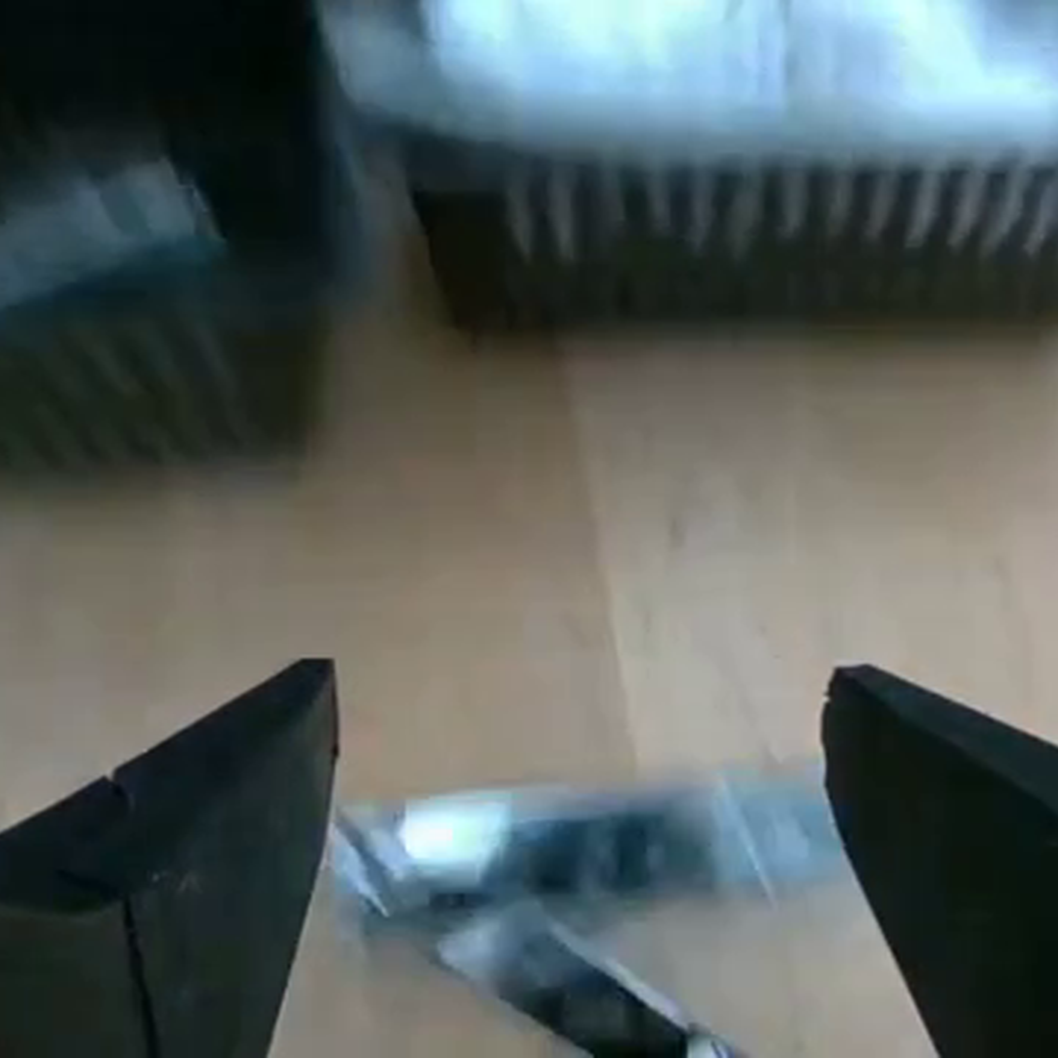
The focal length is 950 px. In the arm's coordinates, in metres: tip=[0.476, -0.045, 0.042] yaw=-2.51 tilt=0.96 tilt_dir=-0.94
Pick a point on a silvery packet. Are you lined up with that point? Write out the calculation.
Silvery packet: pixel (568, 850)
Spot straight below the gripper: (553, 798)
Gap right in the picture ≈ 0.002 m
Gap up in the picture ≈ -0.008 m
Picture right, in the arm's axes = (cos(yaw), sin(yaw)) = (cos(-2.51), sin(-2.51)) = (-0.807, -0.590)
Picture up, in the arm's axes = (-sin(yaw), cos(yaw)) = (0.590, -0.807)
Move = gap right · picture right + gap up · picture up = 0.002 · (-0.807, -0.590) + (-0.008) · (0.590, -0.807) = (-0.006, 0.005) m
Target = tip + move = (0.476, -0.045) + (-0.006, 0.005) = (0.470, -0.040) m
Distance to move = √((-0.006)² + 0.005²) = 0.008 m
Lined up (within 0.02 m)? 0.008 < 0.02, so yes
